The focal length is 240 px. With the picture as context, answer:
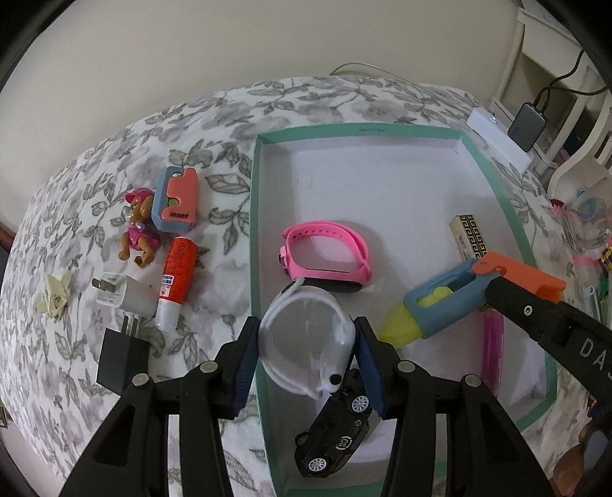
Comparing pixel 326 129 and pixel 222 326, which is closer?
pixel 222 326

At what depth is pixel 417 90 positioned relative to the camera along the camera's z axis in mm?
281

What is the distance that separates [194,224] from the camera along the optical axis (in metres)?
0.196

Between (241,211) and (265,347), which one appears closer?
(265,347)

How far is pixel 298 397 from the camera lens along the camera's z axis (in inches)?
5.38

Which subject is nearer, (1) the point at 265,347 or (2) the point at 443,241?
(1) the point at 265,347

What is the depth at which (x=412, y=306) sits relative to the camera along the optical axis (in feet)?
0.455

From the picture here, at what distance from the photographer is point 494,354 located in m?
0.124

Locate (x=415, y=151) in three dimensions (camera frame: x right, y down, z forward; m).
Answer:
(0.119, -0.120, 0.212)

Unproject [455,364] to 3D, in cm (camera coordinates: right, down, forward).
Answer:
(11.0, 7.4, 13.3)

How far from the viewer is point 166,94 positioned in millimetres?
308

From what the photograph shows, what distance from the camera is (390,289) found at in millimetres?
160

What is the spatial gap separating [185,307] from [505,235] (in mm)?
297

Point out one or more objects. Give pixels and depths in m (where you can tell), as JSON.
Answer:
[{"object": "magenta stick", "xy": [492, 352], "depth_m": 0.125}, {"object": "cream clip", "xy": [54, 302]}, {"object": "black toy car", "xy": [337, 432], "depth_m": 0.102}, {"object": "pink watch", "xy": [325, 260], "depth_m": 0.173}, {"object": "black adapter", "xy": [121, 363], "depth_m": 0.125}, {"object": "patterned cream box", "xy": [469, 237], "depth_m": 0.154}]

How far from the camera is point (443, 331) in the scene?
144mm

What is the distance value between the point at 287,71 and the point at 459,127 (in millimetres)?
304

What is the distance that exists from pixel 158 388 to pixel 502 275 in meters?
0.196

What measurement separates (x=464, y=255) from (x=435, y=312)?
0.070m
